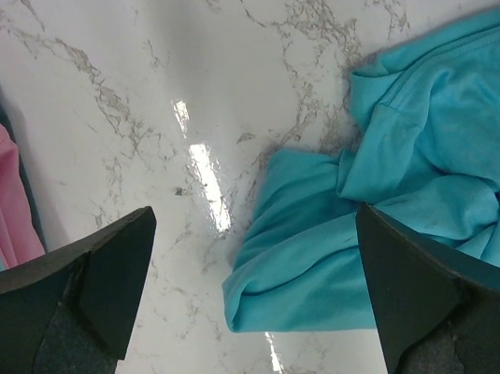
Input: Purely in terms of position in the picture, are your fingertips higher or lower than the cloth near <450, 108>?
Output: Lower
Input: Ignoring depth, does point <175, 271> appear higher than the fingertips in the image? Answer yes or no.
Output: No
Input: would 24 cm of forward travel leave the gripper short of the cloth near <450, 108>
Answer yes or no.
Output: No
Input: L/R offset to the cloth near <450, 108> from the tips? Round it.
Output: Right by 13 cm
